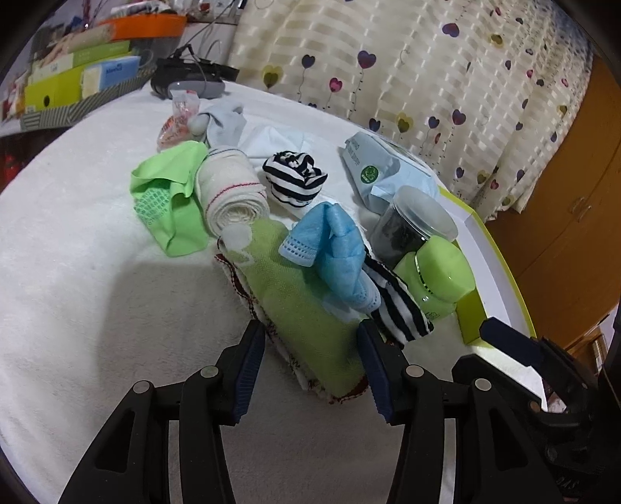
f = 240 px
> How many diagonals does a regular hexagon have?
A regular hexagon has nine diagonals.
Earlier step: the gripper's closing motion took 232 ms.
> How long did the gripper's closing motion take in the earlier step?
It took 232 ms.
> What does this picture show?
A black two-fingered gripper is positioned over a folded green cloth on a white surface, with other cloths, a blue mask and jars nearby.
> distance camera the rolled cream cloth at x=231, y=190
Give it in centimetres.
13.4 cm
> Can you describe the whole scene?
A black gripper reaches over a white-covered surface holding a cluster of cloths, black-and-white striped fabric, a blue mask and a couple of jars. Behind them are a light curtain with colorful hearts and a brown wooden cupboard. More boxes and other items are piled up at the upper left.
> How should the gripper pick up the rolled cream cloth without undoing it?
Close the jaws gently across the middle of the roll and lift it slowly so it stays rolled.
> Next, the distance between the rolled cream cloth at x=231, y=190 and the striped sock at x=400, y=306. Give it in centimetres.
11.9 cm
